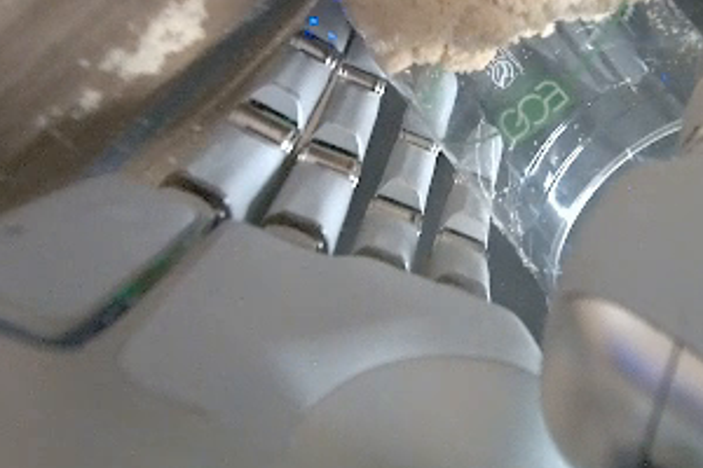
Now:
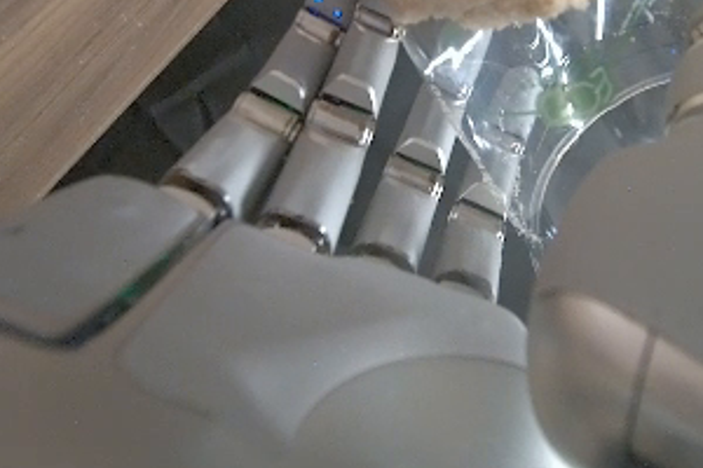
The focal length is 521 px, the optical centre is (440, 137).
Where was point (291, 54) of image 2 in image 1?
moved
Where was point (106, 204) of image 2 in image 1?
on the gripper
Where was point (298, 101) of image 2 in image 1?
moved
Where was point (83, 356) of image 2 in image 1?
on the gripper
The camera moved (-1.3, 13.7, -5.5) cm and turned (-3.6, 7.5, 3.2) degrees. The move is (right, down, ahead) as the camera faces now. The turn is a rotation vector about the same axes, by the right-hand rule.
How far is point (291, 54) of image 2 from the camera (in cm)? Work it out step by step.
In image 1: it moved, so can't triangulate
Depth ≈ 12.3 cm
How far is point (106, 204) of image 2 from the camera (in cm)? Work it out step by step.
In image 1: it moves with the camera, so can't triangulate
Depth ≈ 7.0 cm
